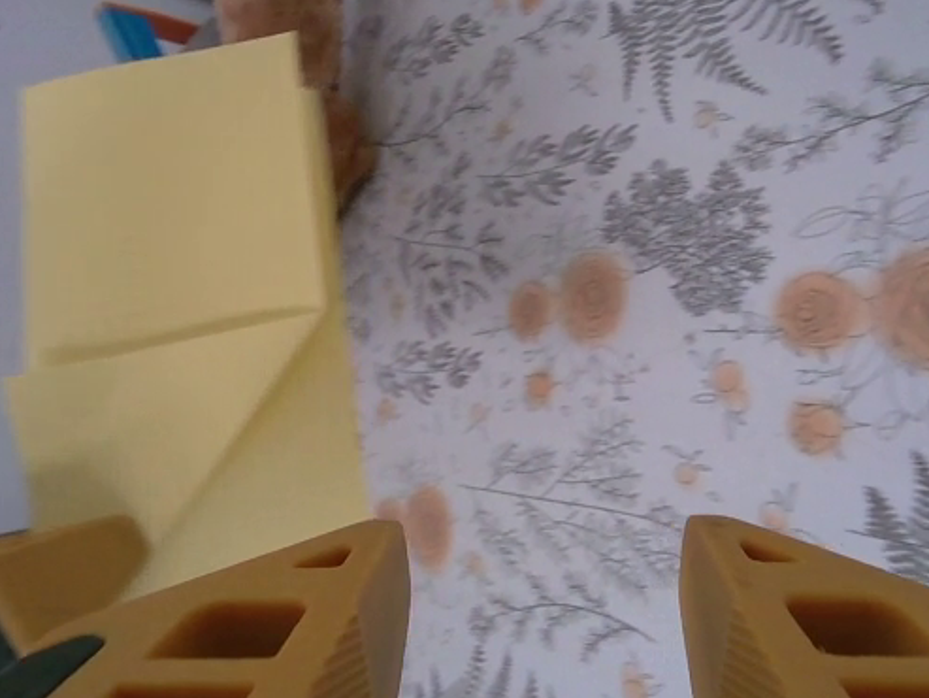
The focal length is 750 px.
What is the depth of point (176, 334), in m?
0.233
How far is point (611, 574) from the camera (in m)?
0.314
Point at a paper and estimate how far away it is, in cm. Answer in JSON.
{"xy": [181, 400], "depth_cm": 22.7}
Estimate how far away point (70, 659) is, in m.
0.061
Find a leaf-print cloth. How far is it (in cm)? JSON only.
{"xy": [747, 221], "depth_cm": 27.9}
